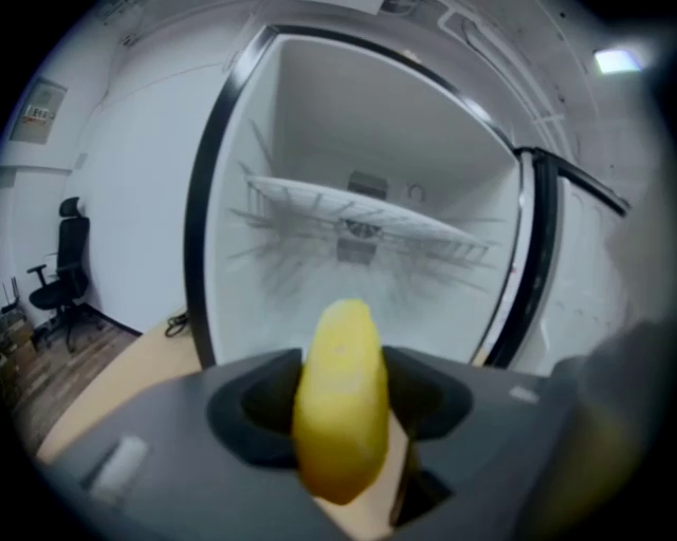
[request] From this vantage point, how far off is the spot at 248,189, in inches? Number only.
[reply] 5.2
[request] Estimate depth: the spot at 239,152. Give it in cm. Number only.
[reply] 9.7
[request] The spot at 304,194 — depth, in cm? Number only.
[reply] 15.7
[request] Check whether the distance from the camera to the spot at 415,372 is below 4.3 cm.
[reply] Nope.
